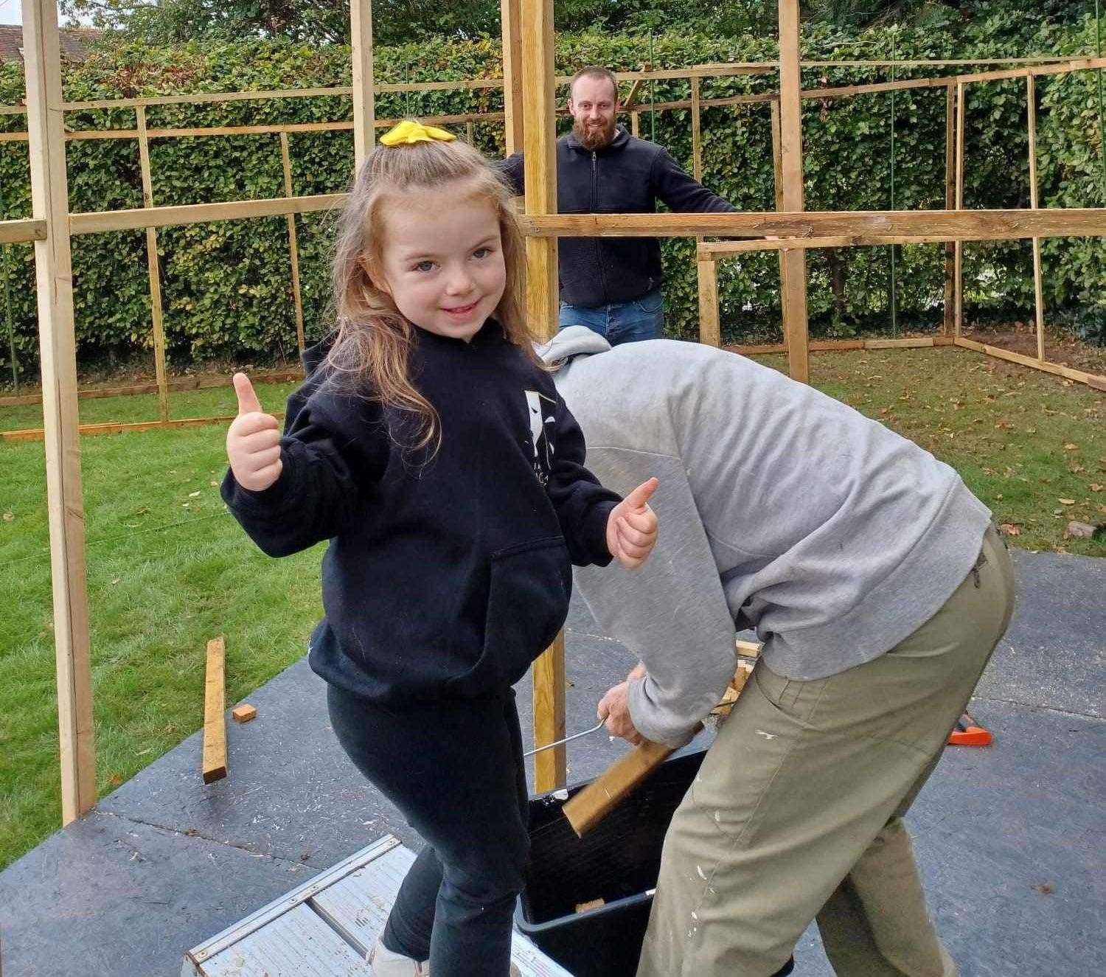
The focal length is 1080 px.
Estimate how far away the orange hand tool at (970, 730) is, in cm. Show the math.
Opposite edges: (949, 738), (993, 738)
Physical size across the line of sight ≈ 12.6 cm
Size in the image = 993 - 949 = 44 px
Distance from the camera = focal length × physical size / size in the image = 1080 × 12.6 / 44 = 309.3 cm
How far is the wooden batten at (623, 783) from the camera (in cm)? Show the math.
Opposite edges: (569, 824), (663, 745)
Physical size across the line of sight ≈ 20.4 cm
Size in the image = √((663 - 569)² + (824 - 745)²) = 123 px
Distance from the camera = focal length × physical size / size in the image = 1080 × 20.4 / 123 = 179.1 cm
